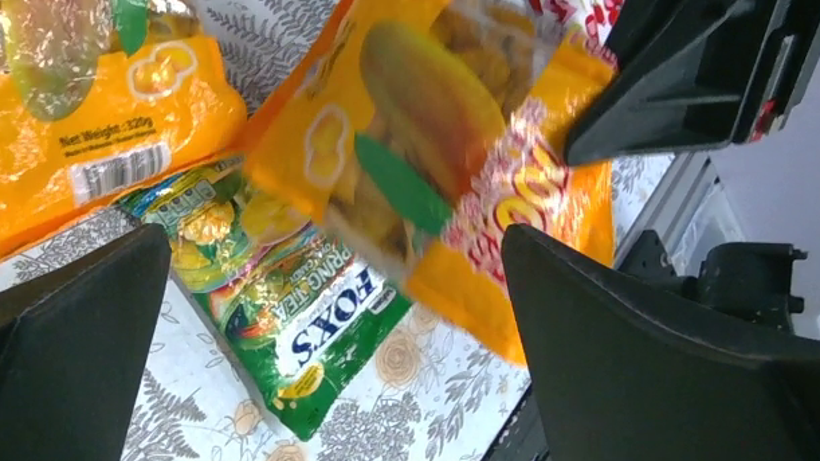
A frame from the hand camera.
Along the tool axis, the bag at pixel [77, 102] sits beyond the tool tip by 10 centimeters.
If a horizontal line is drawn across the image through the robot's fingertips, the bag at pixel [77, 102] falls above it.
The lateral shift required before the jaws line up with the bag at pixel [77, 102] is 11 centimeters left.
